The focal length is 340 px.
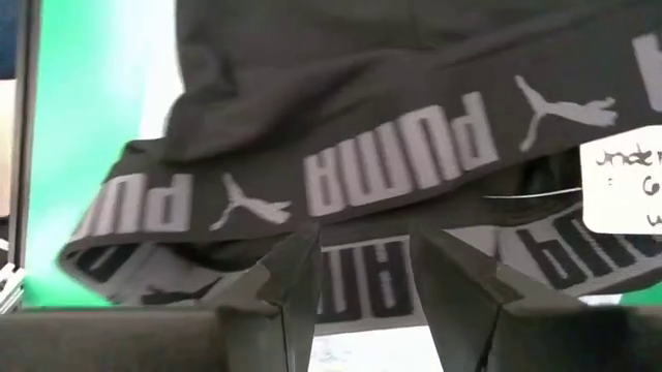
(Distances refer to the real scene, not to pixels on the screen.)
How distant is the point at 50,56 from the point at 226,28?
170 millimetres

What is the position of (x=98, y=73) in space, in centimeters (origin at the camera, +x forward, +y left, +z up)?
(22.4, 15.5, 7.6)

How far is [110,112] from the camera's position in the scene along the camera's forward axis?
0.751 feet

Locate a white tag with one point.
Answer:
(621, 186)

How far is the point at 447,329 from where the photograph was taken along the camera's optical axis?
8.2 cm

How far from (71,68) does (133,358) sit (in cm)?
26.4

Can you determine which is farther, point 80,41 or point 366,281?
point 80,41

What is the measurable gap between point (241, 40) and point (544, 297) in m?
0.14

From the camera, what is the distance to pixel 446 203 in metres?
0.13

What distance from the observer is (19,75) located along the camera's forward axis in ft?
0.78

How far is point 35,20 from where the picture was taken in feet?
0.74

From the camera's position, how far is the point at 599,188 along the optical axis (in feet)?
0.38

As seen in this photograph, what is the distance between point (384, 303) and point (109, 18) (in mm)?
239

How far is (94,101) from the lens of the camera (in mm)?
230

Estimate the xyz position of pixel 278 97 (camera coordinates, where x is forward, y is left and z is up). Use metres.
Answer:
(0.138, 0.021, 0.036)

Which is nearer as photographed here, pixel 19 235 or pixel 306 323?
pixel 306 323

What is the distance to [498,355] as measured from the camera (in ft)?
0.20

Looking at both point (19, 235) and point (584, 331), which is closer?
point (584, 331)

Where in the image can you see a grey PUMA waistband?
[393,164]
